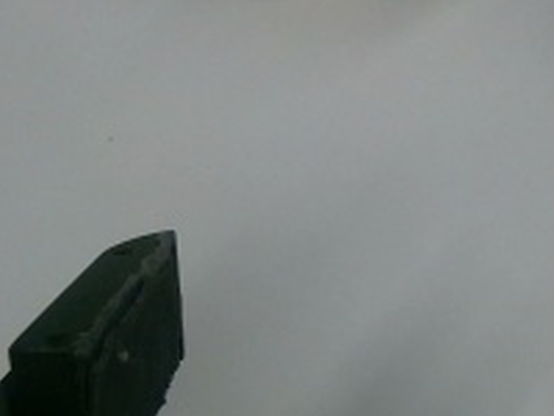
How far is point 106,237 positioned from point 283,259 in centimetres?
6.3

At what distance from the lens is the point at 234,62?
271 mm

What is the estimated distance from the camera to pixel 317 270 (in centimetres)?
20.8

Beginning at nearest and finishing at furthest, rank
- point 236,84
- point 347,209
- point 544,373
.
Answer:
point 544,373 → point 347,209 → point 236,84

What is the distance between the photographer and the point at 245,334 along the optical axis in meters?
0.195

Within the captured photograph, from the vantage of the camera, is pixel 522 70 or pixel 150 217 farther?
pixel 522 70

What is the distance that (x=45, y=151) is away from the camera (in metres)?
0.243

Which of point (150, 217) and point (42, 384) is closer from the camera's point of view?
point (42, 384)

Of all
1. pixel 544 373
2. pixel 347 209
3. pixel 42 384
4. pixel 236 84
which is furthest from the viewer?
pixel 236 84

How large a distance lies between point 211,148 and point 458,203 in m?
0.098

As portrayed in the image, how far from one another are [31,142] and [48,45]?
57mm

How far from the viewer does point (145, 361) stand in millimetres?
84

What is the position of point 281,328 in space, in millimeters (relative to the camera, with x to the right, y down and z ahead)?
(2, 39, 196)

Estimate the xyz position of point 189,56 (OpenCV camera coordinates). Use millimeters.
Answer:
(-38, -66, 273)

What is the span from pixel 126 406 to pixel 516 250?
0.556 ft

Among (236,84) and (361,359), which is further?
(236,84)

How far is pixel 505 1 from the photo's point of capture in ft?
0.964

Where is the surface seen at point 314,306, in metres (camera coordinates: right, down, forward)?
(0.013, 0.033, 0.200)

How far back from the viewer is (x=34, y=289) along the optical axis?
20.7cm

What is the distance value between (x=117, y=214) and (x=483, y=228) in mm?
134

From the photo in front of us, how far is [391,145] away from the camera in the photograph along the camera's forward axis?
24.0 centimetres

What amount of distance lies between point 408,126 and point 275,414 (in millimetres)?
129

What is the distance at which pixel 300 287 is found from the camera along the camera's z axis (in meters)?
0.204
